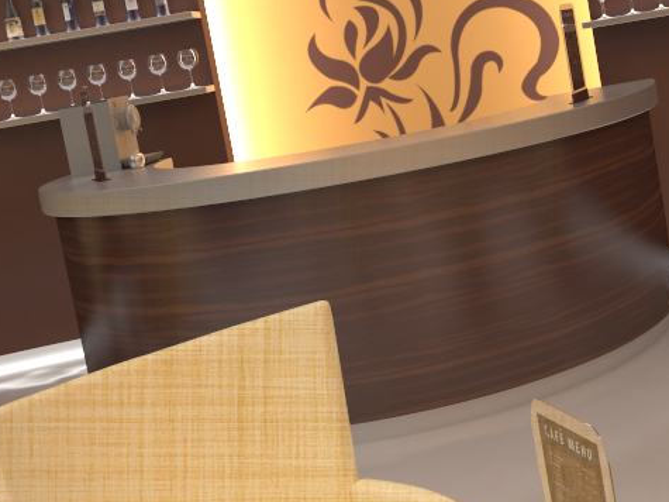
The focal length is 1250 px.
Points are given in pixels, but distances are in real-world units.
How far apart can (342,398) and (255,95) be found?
5.78 meters

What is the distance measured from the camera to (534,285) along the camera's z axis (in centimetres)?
483

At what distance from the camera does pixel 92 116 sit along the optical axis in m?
5.48

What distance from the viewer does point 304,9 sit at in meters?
7.84

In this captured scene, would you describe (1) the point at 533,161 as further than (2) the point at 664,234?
No

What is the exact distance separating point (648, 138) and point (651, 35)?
1306 millimetres

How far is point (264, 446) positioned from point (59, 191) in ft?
10.5

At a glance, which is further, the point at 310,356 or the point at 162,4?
the point at 162,4

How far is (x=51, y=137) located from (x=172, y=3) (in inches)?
40.4

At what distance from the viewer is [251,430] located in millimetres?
2433

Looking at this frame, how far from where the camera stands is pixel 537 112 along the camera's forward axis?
16.4ft

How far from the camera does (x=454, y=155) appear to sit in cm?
462

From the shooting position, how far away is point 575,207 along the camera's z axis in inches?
194

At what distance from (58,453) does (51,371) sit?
5160mm

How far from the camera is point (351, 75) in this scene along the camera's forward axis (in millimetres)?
7852

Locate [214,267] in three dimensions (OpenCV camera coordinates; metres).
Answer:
(-0.45, 0.06, 4.84)

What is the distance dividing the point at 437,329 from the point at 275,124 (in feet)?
11.7

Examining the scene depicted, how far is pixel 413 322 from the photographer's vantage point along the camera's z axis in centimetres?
473

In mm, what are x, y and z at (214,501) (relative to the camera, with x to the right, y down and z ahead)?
(-219, 464, 2421)

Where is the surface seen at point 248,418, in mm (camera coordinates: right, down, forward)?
(-159, 313, 2432)

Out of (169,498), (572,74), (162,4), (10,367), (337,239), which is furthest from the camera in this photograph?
(10,367)

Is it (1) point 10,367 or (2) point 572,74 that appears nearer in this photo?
(2) point 572,74

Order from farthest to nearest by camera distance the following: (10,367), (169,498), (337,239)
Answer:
(10,367), (337,239), (169,498)
